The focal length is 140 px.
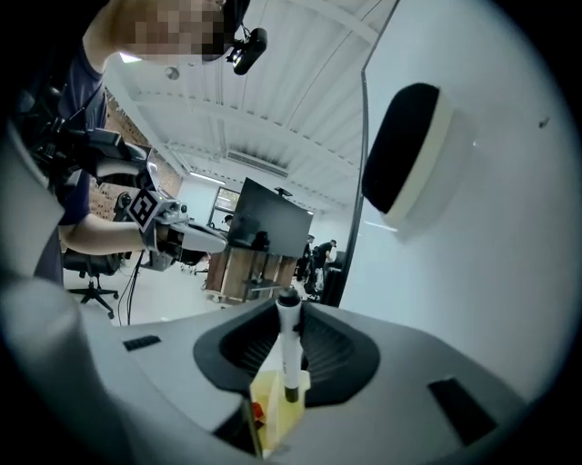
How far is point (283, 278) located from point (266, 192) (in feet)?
4.427

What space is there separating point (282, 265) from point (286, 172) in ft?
6.765

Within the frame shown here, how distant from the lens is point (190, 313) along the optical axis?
138.8cm

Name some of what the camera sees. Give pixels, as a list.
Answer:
- white marker (287, 341)
- yellow holder (268, 410)

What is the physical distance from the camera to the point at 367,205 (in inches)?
6.05

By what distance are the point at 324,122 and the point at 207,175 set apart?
12.451 feet

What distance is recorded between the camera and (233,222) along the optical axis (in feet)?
4.112

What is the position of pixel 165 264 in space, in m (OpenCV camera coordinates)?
(-0.245, 0.068, 0.209)

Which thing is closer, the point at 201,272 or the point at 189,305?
the point at 189,305

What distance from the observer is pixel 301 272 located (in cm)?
390.4

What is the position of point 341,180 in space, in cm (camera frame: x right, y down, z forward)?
(124.4, -121.7, 311.4)

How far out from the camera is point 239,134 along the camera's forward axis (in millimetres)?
2255

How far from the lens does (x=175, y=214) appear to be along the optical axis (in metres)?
0.219

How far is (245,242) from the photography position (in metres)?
1.396

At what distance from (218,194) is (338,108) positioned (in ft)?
12.898

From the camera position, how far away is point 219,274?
1.884 meters

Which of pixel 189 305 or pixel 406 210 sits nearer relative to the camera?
pixel 406 210

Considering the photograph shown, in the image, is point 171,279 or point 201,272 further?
point 201,272
